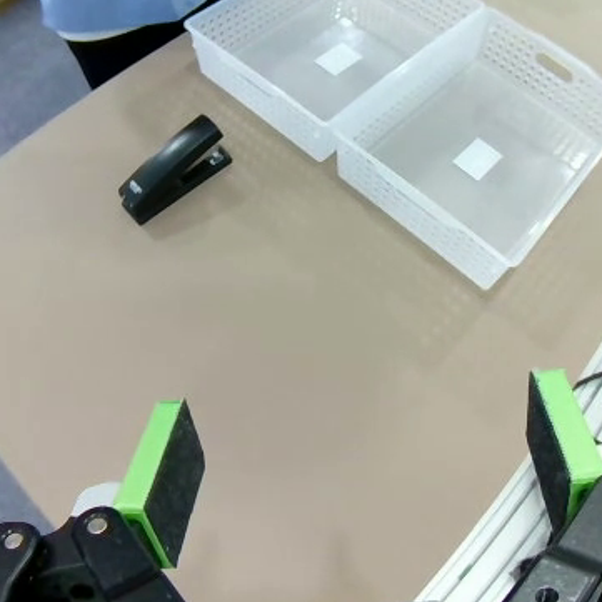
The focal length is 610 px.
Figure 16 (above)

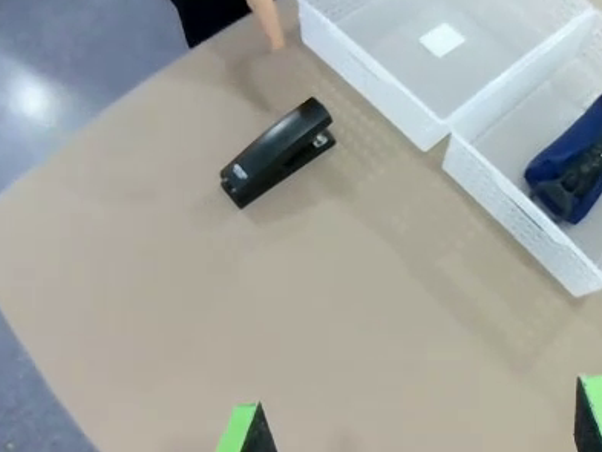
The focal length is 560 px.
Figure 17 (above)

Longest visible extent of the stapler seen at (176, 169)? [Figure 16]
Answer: 4.6 inches
